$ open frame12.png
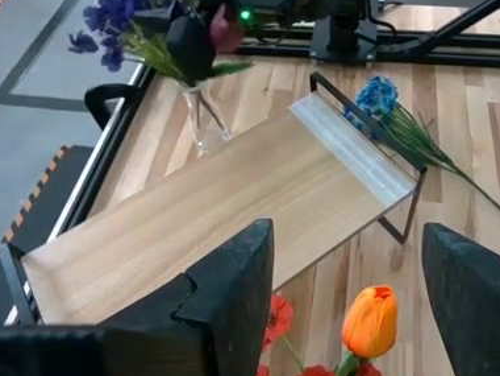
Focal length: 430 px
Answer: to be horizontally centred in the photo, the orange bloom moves left.
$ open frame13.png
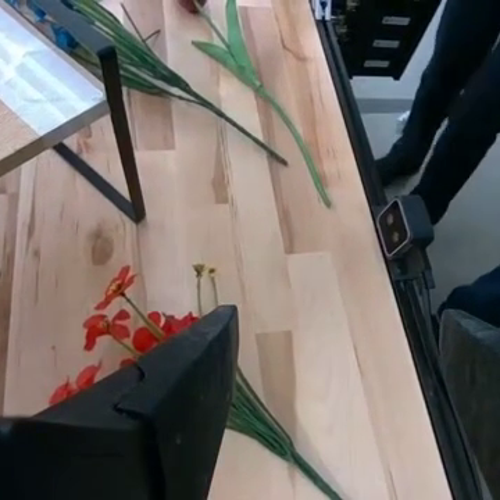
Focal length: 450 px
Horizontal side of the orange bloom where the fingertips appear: right
